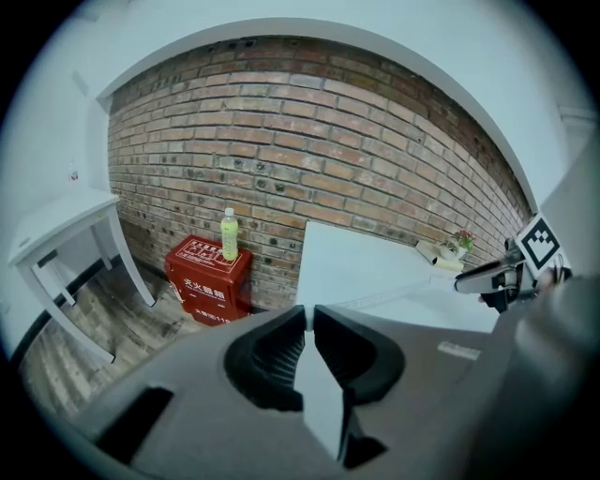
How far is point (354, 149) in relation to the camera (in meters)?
0.43

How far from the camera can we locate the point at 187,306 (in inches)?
24.72

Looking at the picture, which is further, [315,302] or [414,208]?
[414,208]

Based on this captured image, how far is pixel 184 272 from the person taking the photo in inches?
19.22

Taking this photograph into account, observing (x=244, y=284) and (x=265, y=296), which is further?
(x=265, y=296)

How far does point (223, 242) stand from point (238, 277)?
0.15 m

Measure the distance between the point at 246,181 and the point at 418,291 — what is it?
2.224 ft

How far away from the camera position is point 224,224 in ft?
1.54

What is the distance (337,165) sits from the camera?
46.4 cm

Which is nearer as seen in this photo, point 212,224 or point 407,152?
point 407,152

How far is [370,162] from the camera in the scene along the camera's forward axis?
1.473 ft

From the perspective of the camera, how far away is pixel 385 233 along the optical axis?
56.7 cm

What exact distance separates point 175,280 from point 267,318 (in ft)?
2.53

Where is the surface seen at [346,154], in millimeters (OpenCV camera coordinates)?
(147, -294, 444)

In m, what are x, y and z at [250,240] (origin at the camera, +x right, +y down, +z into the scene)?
(-0.243, 0.013, 0.618)

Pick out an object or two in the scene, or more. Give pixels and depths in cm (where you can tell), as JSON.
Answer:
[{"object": "thin white tape", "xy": [394, 294]}, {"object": "red box", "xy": [207, 277], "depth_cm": 48.3}]

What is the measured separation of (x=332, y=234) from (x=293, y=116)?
17.21 inches

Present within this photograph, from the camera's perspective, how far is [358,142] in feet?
1.39
